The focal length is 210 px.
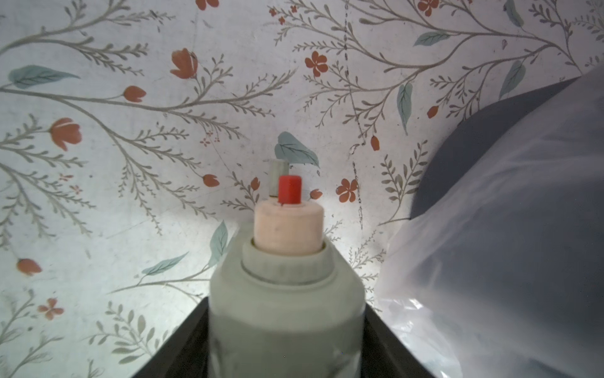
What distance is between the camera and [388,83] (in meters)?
0.15

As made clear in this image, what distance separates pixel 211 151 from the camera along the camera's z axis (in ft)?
0.43

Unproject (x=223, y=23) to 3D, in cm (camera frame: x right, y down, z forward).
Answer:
(-3.8, -9.1, 12.5)

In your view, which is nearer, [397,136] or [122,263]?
[122,263]

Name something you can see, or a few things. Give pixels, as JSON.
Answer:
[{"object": "sharpener", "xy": [284, 294]}]

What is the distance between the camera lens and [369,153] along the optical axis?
14.9 centimetres

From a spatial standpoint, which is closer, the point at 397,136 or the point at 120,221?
the point at 120,221

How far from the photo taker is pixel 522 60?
6.34 inches

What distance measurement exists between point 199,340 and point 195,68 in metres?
0.13

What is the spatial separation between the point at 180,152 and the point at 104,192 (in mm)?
48

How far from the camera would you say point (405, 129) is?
152mm

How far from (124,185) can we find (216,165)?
0.177ft

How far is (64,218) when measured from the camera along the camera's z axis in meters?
0.12

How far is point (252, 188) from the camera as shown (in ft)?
0.45

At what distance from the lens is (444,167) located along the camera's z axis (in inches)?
6.27

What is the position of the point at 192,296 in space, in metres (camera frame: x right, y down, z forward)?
(-0.062, 0.067, 0.139)

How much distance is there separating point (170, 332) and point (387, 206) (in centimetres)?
17.0
